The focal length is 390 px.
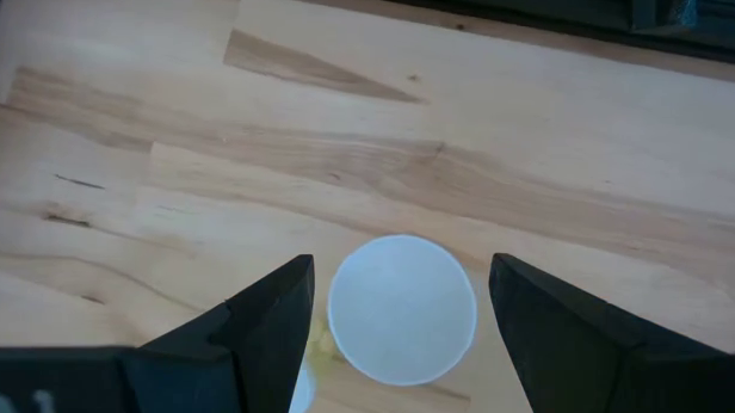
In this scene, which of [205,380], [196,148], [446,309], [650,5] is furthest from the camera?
[196,148]

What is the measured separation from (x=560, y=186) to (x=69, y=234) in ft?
0.808

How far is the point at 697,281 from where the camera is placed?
0.164 metres

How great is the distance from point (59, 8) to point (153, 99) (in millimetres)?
81

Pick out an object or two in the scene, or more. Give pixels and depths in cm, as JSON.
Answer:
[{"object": "white cap", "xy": [402, 310], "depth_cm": 11.6}]

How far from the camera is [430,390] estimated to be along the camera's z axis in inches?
6.86

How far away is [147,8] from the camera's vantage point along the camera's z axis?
0.207 meters

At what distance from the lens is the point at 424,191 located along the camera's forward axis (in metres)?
0.182

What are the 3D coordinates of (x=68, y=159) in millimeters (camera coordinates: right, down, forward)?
(-160, -25, 206)

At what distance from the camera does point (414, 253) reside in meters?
0.117

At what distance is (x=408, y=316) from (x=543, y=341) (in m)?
0.043

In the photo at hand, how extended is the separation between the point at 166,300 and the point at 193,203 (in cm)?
5.0

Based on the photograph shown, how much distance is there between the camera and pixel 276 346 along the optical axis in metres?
0.076

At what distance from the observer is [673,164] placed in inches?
6.65

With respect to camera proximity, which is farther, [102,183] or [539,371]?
[102,183]

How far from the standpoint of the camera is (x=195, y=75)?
0.201m

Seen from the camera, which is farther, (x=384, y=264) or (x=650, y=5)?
(x=650, y=5)

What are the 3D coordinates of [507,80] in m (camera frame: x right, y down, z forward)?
(0.066, -0.059, 0.181)
